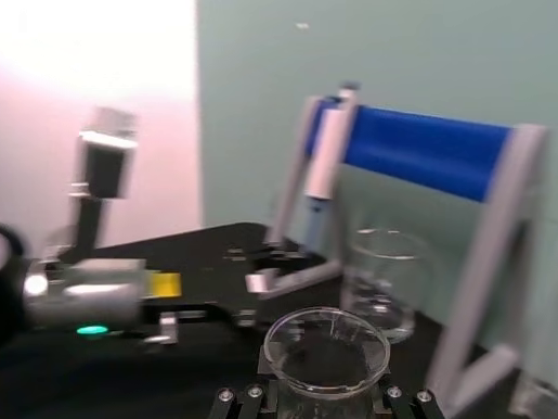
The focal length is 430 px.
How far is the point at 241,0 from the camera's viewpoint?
82.1 cm

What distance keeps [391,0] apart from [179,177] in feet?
2.265

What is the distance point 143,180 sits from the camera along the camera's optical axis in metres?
1.034

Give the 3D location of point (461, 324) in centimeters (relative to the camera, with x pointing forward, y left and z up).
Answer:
(36.4, -16.1, -10.1)

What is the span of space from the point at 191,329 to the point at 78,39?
0.669 meters

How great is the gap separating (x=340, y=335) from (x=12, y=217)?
944 millimetres

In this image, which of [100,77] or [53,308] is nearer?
[53,308]

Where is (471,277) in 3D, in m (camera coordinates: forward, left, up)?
(0.360, -0.168, -0.059)

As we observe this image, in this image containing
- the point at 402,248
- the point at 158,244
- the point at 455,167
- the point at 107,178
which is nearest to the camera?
the point at 107,178

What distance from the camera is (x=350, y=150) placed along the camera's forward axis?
0.491m

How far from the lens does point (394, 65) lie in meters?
0.550

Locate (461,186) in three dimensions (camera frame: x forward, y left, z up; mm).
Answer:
(382, -167, 21)

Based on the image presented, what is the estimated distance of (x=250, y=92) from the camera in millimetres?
844

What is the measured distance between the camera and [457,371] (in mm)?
369

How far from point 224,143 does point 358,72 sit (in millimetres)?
433

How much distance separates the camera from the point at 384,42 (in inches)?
22.03

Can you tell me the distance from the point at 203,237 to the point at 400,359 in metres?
0.428

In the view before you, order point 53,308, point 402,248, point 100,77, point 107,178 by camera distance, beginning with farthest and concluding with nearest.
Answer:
point 100,77, point 402,248, point 53,308, point 107,178

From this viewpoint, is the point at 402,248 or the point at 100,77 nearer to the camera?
the point at 402,248

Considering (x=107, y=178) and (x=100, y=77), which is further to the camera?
(x=100, y=77)

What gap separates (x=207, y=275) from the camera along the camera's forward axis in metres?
0.366

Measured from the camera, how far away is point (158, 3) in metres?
0.931

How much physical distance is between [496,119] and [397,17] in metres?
0.189
